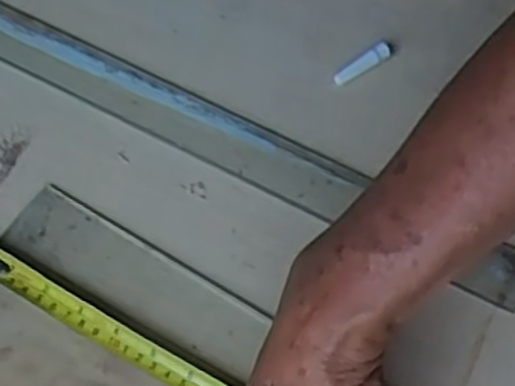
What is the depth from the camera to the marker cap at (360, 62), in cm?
51.4
